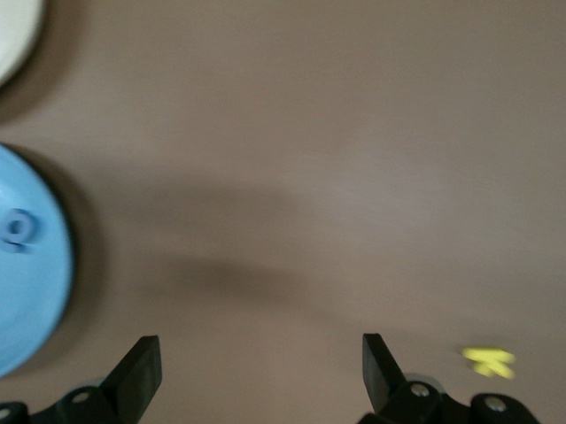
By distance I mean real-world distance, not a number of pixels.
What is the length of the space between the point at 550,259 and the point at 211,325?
0.907 ft

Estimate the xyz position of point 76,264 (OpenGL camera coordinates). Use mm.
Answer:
(-165, -42, -272)

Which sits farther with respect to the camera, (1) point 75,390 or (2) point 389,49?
(2) point 389,49

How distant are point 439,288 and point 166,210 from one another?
0.225 m

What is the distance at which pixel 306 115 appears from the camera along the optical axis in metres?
0.266

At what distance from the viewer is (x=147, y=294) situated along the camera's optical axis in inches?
10.75

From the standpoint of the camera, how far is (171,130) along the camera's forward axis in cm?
26.7

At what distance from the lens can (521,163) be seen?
266 millimetres

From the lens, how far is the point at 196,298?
27.3cm

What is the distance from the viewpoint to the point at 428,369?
0.275m

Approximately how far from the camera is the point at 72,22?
0.865ft

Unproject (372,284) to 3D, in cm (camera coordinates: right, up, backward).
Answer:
(7.1, -5.8, -27.2)

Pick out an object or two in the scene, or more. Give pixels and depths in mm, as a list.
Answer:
- yellow letter (489, 360): 270 mm

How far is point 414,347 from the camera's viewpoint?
27.4 cm

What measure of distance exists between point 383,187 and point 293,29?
0.140m

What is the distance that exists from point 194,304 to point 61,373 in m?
0.125

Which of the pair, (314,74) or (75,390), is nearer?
(75,390)

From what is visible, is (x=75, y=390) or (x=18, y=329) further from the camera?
(x=18, y=329)
